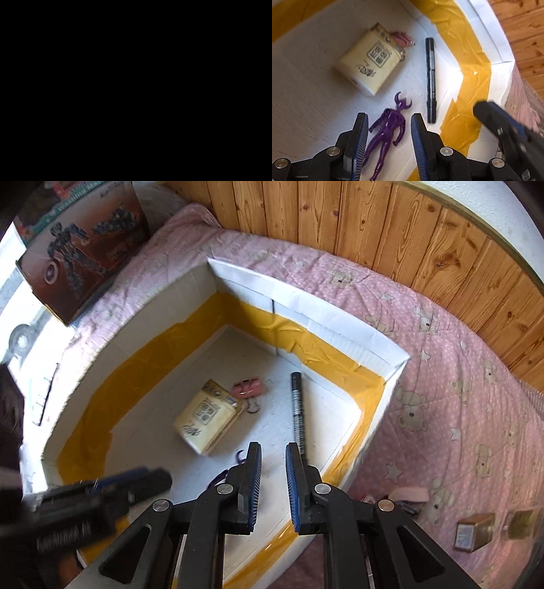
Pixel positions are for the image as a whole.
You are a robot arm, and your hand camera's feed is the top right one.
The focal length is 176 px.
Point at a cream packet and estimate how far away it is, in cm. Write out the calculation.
Pixel: (368, 62)
Endpoints: (355, 44), (390, 75)
Span in pixels = sqrt((390 - 355)^2 + (75 - 44)^2) = 47 px
True span: about 5.3 cm
Distance from the camera = focal length * true span / span in pixels = 176 * 5.3 / 47 = 19.8 cm
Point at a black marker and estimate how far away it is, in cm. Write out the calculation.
Pixel: (430, 78)
Endpoints: (430, 37), (431, 123)
Span in pixels = sqrt((431 - 430)^2 + (123 - 37)^2) = 86 px
True span: about 13.3 cm
Distance from the camera = focal length * true span / span in pixels = 176 * 13.3 / 86 = 27.2 cm
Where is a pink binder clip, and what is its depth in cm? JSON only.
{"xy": [402, 38], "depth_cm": 24.9}
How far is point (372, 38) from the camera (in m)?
0.20
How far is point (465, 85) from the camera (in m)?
0.26
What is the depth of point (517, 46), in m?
0.48
